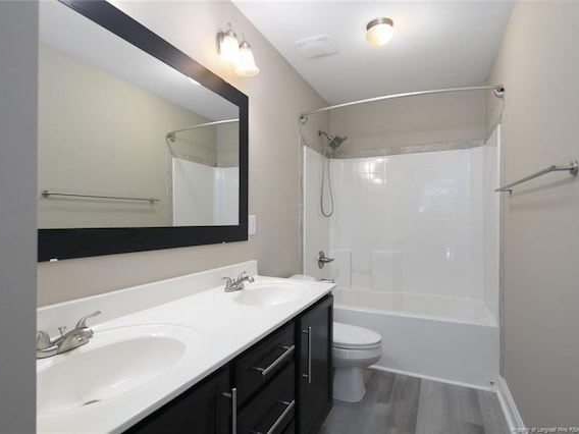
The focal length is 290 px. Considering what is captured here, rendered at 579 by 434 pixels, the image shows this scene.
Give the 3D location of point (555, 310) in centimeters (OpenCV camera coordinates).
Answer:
(101, 35, 109)

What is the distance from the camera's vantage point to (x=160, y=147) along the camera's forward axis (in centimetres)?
125

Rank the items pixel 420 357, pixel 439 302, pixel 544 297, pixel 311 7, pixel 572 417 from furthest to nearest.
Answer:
pixel 439 302 → pixel 420 357 → pixel 311 7 → pixel 544 297 → pixel 572 417

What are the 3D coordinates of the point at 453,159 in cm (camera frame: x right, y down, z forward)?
(157, -55, 275)

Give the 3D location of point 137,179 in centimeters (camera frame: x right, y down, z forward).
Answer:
(-60, -15, 116)

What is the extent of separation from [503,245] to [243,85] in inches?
77.1

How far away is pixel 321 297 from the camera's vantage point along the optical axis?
1.46 meters

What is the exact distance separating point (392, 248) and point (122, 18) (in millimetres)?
2757

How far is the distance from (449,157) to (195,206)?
2.46 metres

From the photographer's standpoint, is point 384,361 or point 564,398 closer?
point 564,398

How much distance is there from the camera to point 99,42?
3.39ft

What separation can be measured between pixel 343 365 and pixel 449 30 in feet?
7.42

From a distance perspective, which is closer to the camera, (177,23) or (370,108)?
(177,23)

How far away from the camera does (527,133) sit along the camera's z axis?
141cm

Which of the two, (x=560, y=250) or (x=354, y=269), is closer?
(x=560, y=250)

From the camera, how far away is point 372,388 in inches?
79.0

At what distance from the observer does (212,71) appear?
60.9 inches

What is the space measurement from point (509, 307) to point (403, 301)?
1222 mm

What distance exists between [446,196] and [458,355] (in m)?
1.44

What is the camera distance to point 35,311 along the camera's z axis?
0.38 metres

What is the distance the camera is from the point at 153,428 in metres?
0.60

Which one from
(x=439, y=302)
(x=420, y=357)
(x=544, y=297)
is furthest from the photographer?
(x=439, y=302)

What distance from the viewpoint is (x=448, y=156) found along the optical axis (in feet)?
9.09
